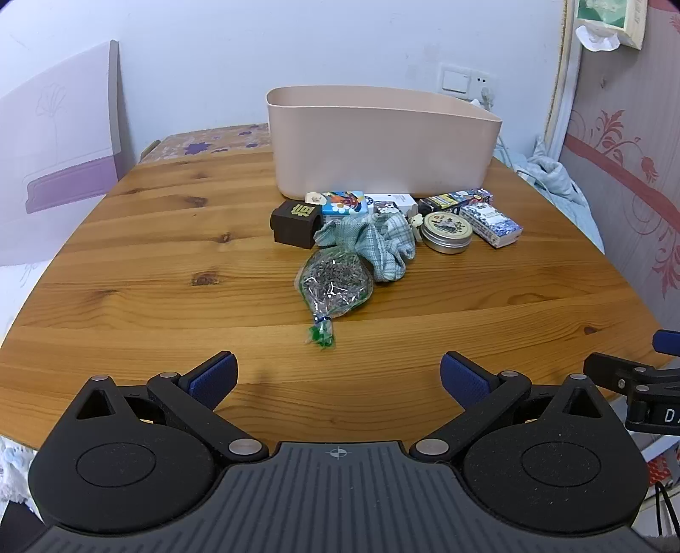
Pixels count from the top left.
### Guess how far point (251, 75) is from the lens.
approximately 59.6 cm

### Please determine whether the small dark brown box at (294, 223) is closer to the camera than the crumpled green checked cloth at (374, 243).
no

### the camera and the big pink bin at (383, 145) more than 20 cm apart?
yes

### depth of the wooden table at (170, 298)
approximately 24.3 cm

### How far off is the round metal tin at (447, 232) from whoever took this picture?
approximately 29.2 cm

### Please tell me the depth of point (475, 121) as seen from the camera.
approximately 30.5 cm

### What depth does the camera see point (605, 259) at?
approximately 31.6 cm

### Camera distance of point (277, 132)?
approximately 30.5 cm

